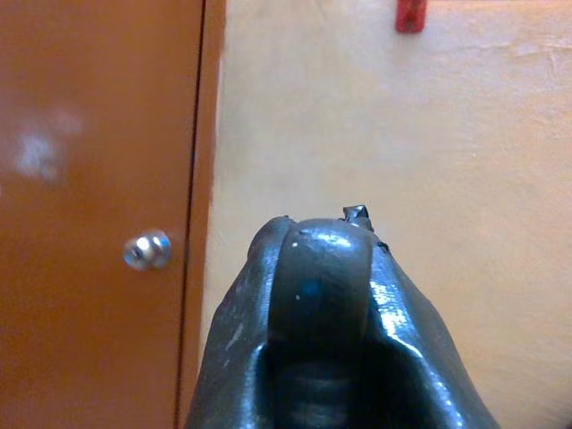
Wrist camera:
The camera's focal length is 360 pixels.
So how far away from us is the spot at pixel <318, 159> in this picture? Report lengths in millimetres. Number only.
555
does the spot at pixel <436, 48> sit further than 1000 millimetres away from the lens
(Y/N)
N.
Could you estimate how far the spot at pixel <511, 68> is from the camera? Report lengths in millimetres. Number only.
483
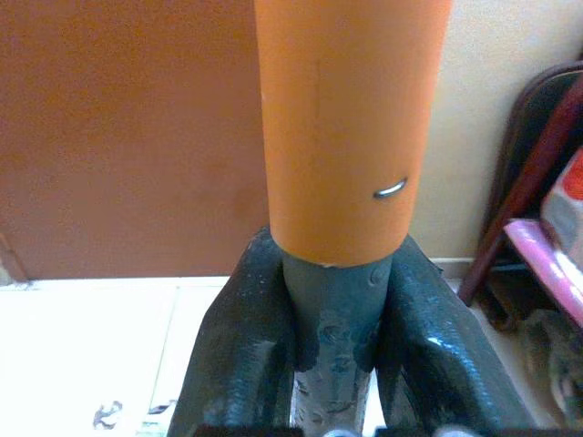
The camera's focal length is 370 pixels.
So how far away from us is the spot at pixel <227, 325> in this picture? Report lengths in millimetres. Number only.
61
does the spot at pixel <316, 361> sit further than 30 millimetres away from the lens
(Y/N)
Y.
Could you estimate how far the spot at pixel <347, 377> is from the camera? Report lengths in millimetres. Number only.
77
